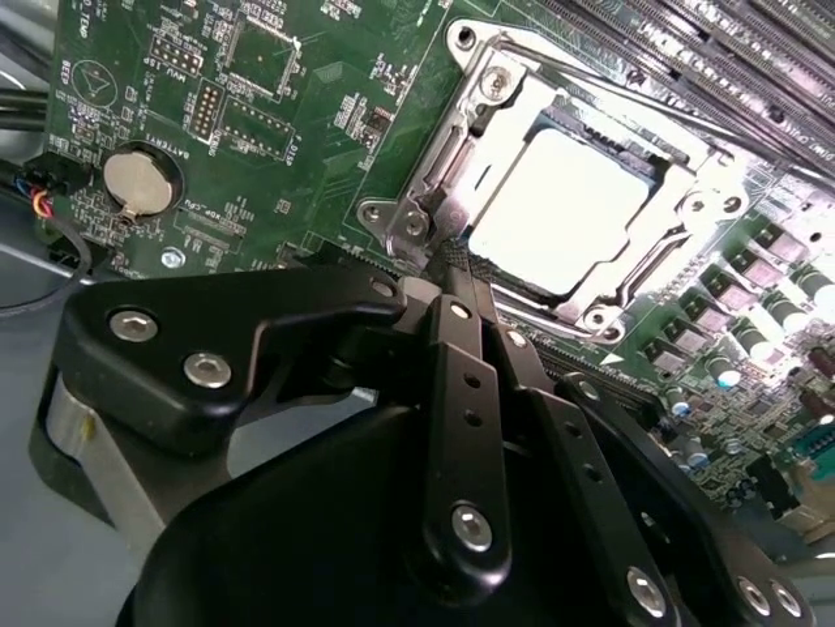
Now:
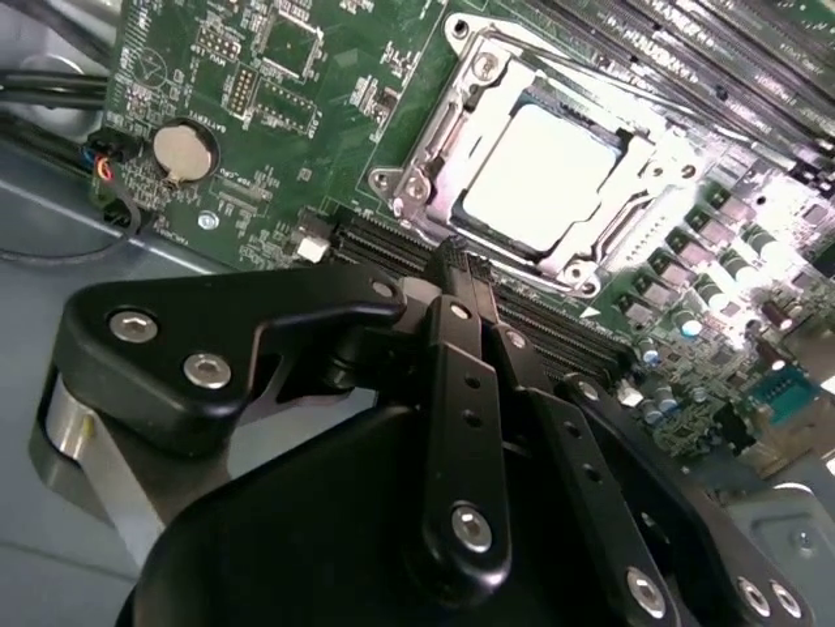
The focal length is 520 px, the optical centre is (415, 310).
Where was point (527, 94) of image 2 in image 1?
[545, 116]
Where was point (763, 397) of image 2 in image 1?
[806, 451]
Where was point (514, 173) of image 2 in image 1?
[529, 207]
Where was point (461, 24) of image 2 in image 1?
[466, 32]
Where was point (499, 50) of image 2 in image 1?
[512, 64]
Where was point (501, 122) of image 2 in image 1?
[514, 148]
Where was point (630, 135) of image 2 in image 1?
[667, 163]
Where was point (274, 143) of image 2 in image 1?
[246, 171]
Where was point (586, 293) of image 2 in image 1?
[608, 338]
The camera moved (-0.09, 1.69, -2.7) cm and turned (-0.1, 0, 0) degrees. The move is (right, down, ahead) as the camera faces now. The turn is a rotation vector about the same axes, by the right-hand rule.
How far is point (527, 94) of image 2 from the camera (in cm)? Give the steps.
Same point in image 1: (545, 116)
Lens distortion: small
With the camera's turn undone = (545, 116) rotated by (0.1, 0, 0) degrees = (545, 115)
Disparity in y = 115 − 94 = 21 px
Pixels from centre = 115 − 310 = -195 px
Depth = (focal length × move down − pixels from centre × move ahead) ÷ disparity = (520 × 1.69 − (-195) × (-2.7)) ÷ 21 = (878.8 − 526.5) ÷ 21 = 352.3 ÷ 21 = 16.8 cm
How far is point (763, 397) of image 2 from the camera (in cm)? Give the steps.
Same point in image 1: (806, 451)
Lens distortion: small
With the camera's turn undone = (806, 451) rotated by (0.1, 0, 0) degrees = (806, 450)
Disparity in y = 450 − 397 = 53 px
Pixels from centre = 450 − 310 = 140 px
Depth = (focal length × move down − pixels from centre × move ahead) ÷ disparity = (520 × 1.69 − 140 × (-2.7)) ÷ 53 = (878.8 − (-378)) ÷ 53 = 1256.8 ÷ 53 = 23.7 cm
